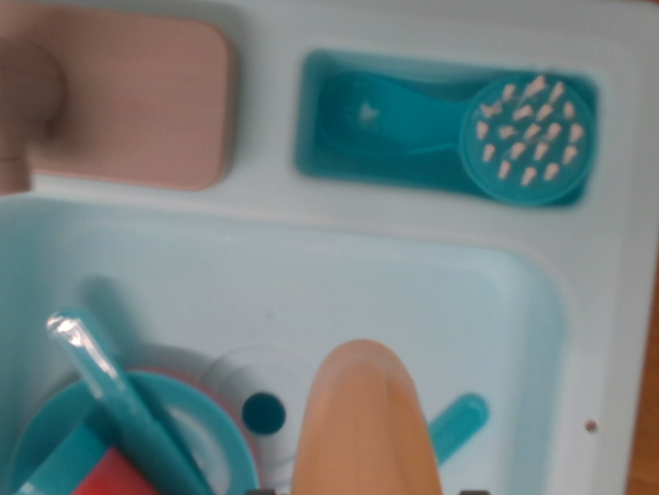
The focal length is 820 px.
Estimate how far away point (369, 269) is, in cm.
32.6
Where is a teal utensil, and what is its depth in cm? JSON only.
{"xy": [107, 372], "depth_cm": 31.3}
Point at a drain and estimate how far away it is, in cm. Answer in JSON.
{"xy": [263, 415], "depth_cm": 33.5}
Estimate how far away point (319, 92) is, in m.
0.287
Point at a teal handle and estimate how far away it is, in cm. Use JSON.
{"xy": [460, 423], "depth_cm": 32.6}
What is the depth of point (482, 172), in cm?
25.4
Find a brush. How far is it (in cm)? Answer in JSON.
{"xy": [528, 134], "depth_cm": 24.7}
